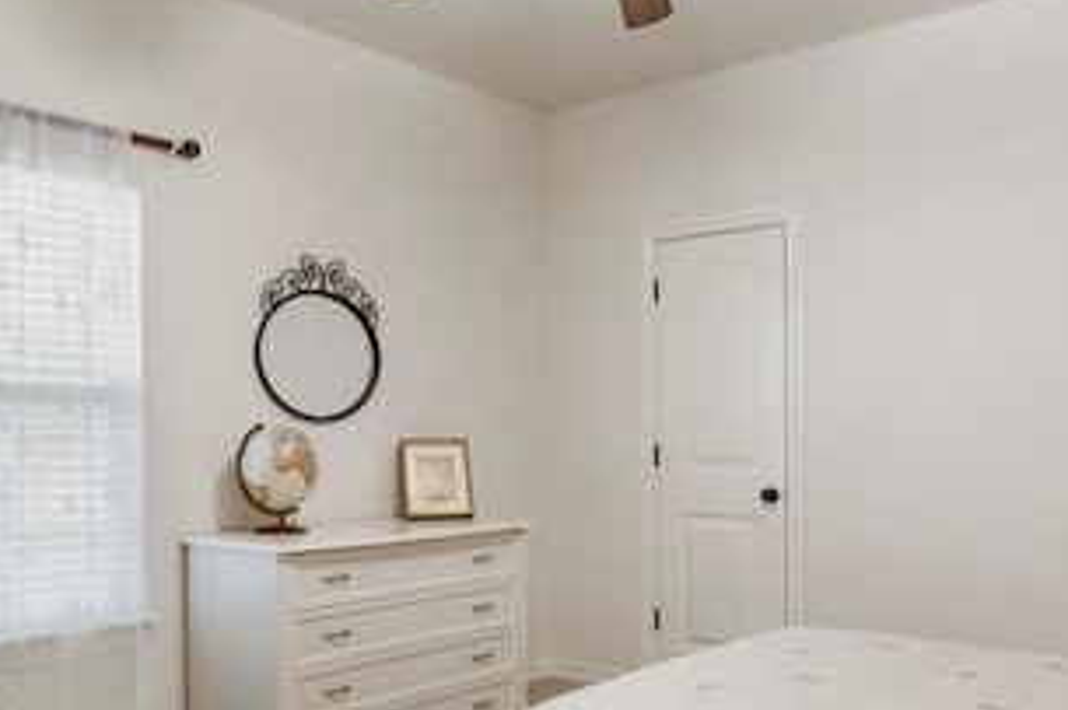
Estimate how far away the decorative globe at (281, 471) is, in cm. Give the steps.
Edges: (276, 424), (276, 533)
Physical size ≈ 37.0 cm
Size in the image = 533 − 424 = 109 px
Focal length ≈ 1130 px
Distance = focal length × physical size / size in the image = 1130 × 37.0 / 109 = 383.6 cm
